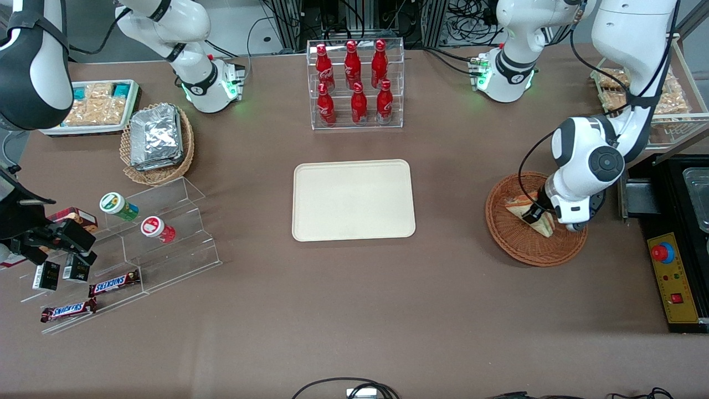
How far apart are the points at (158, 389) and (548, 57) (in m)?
1.626
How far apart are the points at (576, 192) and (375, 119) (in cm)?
66.8
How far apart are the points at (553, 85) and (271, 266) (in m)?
1.135
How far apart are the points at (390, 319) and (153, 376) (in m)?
0.654
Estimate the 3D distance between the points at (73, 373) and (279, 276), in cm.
60.3
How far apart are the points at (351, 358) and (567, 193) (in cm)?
66.9
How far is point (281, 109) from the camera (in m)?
1.298
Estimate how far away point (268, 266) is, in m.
1.082
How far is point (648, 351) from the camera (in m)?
0.949
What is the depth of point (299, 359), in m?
0.980
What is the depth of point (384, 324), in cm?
100.4
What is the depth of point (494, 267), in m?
1.050
